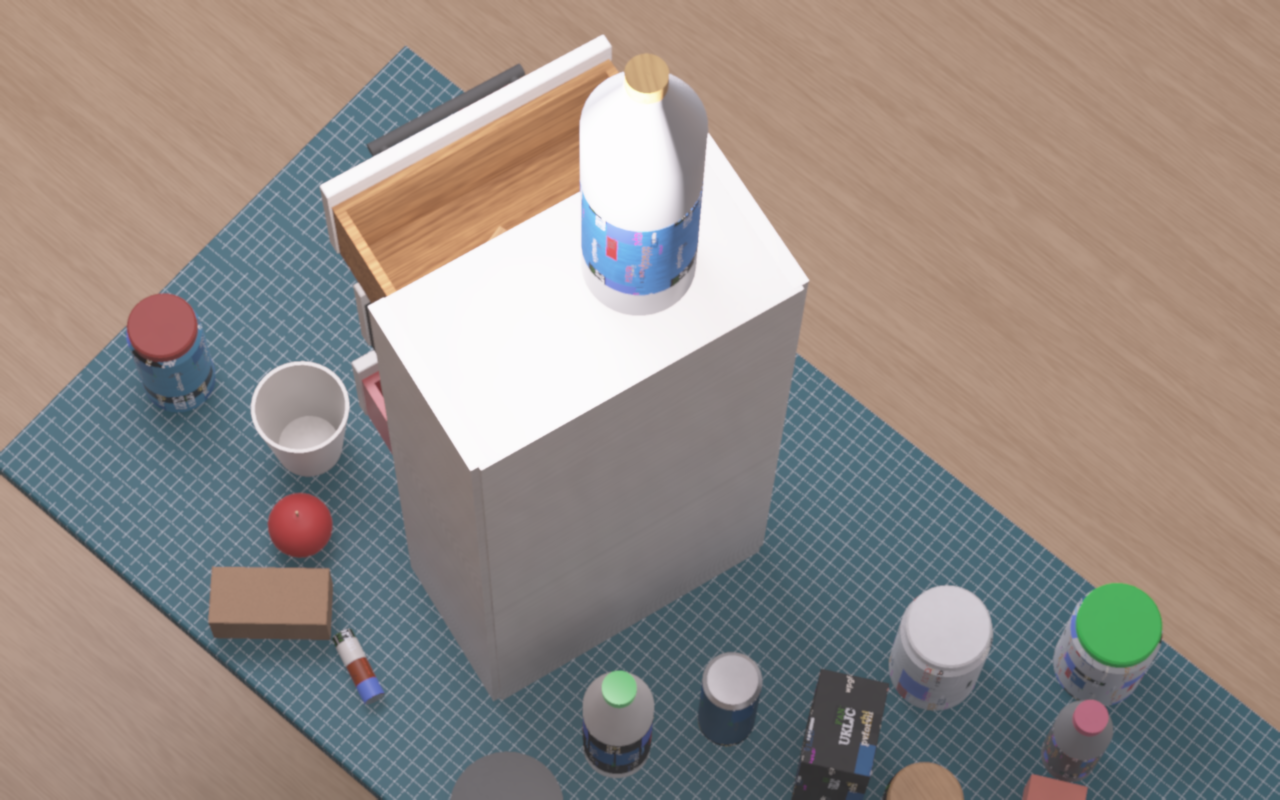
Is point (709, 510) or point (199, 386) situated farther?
point (199, 386)

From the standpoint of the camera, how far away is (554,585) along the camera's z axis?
2.635m

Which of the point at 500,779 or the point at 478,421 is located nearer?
the point at 478,421

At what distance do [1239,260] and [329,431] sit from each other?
131.6 cm

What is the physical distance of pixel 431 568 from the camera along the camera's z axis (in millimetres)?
2774

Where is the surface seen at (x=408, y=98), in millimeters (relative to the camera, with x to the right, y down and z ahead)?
(-231, -301, 3082)

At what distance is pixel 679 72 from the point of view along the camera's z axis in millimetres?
3828

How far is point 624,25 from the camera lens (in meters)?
3.850

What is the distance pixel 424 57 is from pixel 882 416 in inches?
28.72

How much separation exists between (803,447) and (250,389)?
534 mm

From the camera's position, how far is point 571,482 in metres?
2.418

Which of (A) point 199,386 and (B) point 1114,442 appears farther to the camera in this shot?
(B) point 1114,442

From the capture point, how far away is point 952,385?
368.4 cm

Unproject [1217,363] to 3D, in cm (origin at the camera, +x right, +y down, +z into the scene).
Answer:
(69.2, -4.4, 370.0)

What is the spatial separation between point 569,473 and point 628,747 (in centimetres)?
42.6

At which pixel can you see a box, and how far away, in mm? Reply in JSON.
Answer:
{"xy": [271, 603], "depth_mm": 2838}

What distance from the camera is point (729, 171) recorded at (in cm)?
236.4

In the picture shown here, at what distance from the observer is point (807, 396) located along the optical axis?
2.975 m
